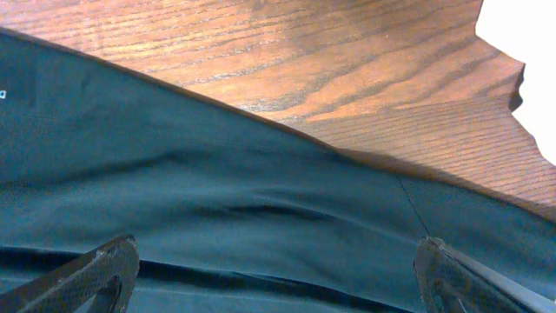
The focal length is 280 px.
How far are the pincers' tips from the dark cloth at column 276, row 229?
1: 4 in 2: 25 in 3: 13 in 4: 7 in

4

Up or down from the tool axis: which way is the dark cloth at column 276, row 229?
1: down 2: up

1

